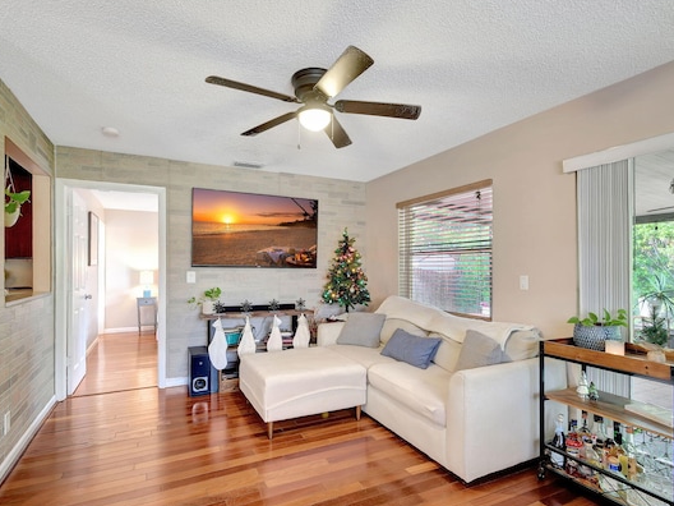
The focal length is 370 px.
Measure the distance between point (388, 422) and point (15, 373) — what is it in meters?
2.79

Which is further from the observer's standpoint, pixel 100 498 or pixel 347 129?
pixel 347 129

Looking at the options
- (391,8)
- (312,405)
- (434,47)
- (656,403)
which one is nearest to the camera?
(391,8)

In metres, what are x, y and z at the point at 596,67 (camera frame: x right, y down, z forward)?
(1.57, -1.12, 2.31)

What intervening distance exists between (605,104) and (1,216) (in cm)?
411

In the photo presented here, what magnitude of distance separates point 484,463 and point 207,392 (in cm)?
278

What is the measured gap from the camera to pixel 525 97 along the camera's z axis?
2723mm

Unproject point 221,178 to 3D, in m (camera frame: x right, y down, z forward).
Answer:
(-1.39, -0.90, 4.47)

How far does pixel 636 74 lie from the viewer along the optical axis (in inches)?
94.6

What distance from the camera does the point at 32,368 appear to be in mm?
2985

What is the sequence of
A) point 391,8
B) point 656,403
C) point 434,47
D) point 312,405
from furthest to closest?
1. point 312,405
2. point 656,403
3. point 434,47
4. point 391,8

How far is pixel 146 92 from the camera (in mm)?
2561

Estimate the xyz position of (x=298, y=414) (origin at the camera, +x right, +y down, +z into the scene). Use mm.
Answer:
(-322, 1328, 3075)

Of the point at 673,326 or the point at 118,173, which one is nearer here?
the point at 673,326

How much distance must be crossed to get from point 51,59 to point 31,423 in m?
2.71

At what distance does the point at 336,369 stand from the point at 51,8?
2950 mm

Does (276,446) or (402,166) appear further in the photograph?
(402,166)

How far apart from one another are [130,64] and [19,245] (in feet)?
7.84

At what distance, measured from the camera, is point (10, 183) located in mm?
3192

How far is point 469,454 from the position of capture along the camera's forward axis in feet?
7.72

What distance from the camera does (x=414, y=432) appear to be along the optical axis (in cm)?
276

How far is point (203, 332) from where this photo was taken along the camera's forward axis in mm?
4330

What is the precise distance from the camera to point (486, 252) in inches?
140
